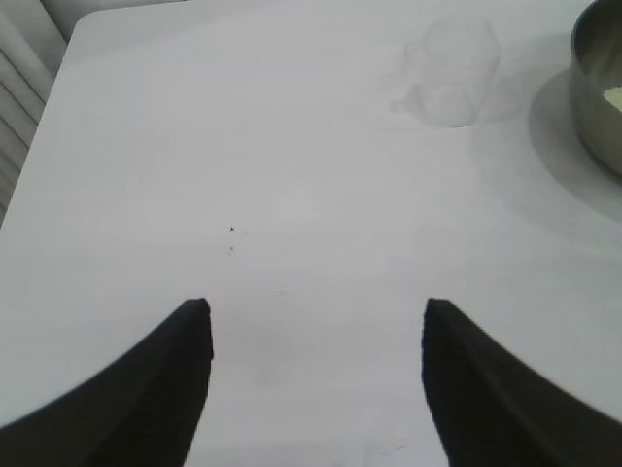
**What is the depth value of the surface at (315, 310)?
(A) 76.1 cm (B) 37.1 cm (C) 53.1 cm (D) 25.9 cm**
(B)

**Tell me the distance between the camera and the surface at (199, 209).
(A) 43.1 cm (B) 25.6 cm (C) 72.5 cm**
(A)

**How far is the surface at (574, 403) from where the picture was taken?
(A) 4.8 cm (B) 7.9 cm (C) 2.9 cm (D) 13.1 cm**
(B)

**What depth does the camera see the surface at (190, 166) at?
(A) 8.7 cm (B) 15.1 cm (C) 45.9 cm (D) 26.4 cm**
(C)

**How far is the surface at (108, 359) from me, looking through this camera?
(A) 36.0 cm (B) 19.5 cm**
(A)

